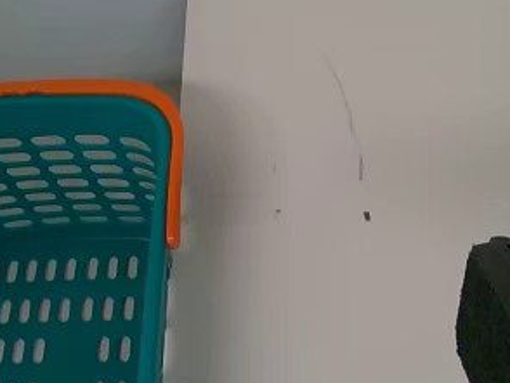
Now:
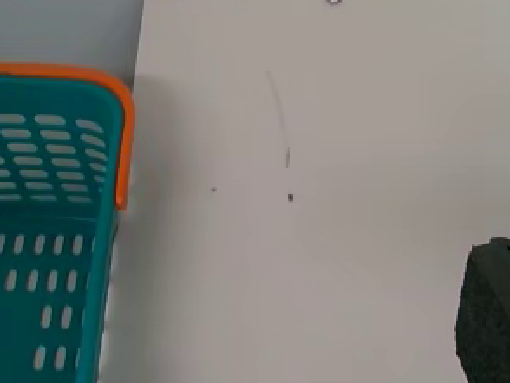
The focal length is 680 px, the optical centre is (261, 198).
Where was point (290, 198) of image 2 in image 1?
[364, 214]
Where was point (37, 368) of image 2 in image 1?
out of view
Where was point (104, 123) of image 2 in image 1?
[150, 140]
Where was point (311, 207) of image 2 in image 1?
[390, 223]
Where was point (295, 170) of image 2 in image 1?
[370, 181]
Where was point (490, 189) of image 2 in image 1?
out of view
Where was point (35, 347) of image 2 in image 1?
out of view
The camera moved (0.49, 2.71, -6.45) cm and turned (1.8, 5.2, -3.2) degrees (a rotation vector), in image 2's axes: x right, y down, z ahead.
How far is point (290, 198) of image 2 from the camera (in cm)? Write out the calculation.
In image 1: (364, 214)
Lens distortion: small
With the camera's turn undone = (364, 214) rotated by (-1.8, -5.2, 3.2) degrees = (300, 239)
Shift in y = 239 − 198 = 41 px
Pixels from centre = 239 − 198 = 41 px
Depth = (focal length × move down − pixels from centre × move ahead) / shift = (680 × 2.71 − 41 × (-6.45)) / 41 = (1842.8 − (-264.45)) / 41 = 2107.25 / 41 = 51.4 cm
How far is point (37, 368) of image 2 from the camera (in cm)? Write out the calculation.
In image 1: out of view, so can't triangulate
Depth by eye ≈ 58.6 cm
